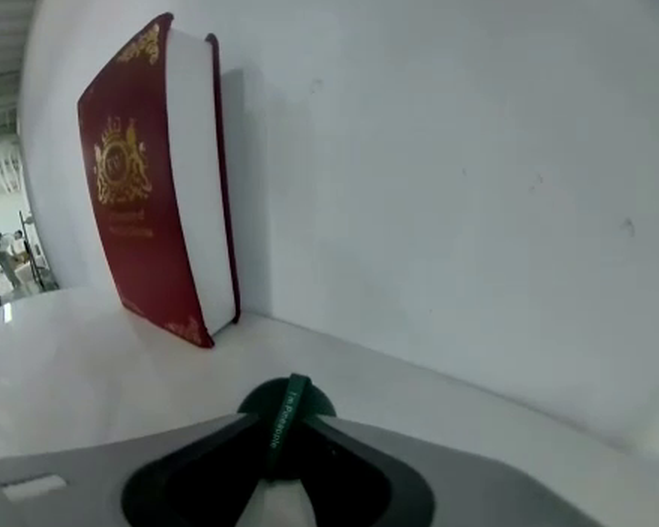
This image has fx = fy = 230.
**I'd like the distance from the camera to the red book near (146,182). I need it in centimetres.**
11.0

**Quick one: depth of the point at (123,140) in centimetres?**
10.6

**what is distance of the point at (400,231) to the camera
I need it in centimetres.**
12.9

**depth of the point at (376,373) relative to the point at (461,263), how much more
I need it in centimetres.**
2.0

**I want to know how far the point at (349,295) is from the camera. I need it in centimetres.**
15.4

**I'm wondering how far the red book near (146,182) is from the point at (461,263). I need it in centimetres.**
18.7

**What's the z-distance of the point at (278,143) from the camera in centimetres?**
13.9

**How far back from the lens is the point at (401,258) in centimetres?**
13.3

